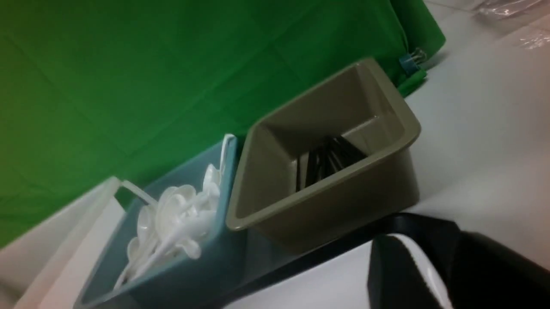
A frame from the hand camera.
> Give the depth of the spot at (209, 20) relative to the camera.
a: 236 millimeters
b: 469 millimeters
c: 119 millimeters
d: 931 millimeters
b: 469 millimeters
> Measure the straight-line distance from the spot at (297, 43) to the spot at (132, 101).
a: 30 millimeters
b: 60 millimeters
c: 240 millimeters
d: 120 millimeters
c: 240 millimeters
> From the camera, how far is the spot at (54, 82)?
a: 928 millimeters
b: 521 millimeters
b: 521 millimeters
> So how far away from us is the spot at (41, 55) in this picture?
a: 498 millimeters
b: 776 millimeters
a: 498 millimeters
> Camera distance of the spot at (132, 101)?
a: 537 millimeters
b: 381 millimeters
a: 537 millimeters
> Camera-to-spot at (297, 43) range?
a: 276 millimeters
b: 484 millimeters
c: 850 millimeters
b: 484 millimeters
